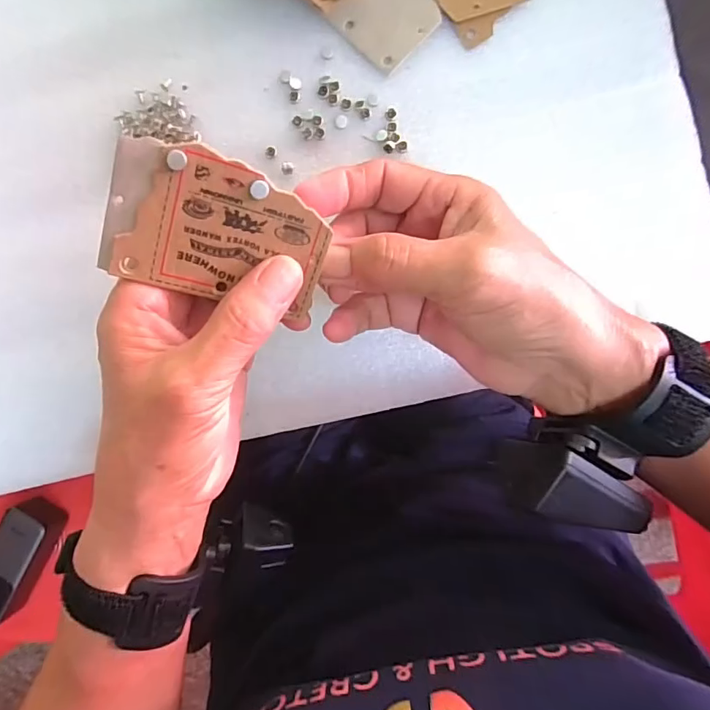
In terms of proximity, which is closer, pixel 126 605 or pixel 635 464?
pixel 126 605

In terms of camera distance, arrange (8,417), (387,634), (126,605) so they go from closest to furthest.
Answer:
(126,605), (387,634), (8,417)

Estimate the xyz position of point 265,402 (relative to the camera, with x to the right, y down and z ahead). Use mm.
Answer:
(-53, 27, 276)

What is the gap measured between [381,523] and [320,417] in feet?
0.342

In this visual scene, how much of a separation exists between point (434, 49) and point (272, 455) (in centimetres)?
30.4

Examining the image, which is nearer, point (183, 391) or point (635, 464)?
point (183, 391)

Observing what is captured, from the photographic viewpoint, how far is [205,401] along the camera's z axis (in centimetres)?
17.2

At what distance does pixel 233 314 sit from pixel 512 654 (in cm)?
18.9

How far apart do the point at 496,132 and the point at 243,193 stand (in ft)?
0.549

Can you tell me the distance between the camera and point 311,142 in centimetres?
26.8

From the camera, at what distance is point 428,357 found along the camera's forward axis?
0.273 meters

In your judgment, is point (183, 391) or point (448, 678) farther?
point (448, 678)

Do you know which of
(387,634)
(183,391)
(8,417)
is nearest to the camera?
(183,391)

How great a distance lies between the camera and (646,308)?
0.277 meters

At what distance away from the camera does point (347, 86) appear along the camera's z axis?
10.41 inches

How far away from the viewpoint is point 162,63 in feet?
0.879

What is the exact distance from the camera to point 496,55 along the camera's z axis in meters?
0.269

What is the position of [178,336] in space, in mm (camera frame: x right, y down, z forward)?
(-71, -7, 186)

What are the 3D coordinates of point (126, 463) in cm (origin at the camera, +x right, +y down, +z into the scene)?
(-8.7, 4.1, 17.5)

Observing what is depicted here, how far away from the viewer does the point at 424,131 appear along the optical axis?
0.885 ft

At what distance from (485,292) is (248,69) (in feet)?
0.649

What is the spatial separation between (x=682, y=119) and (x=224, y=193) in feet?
0.815

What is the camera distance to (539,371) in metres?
0.209
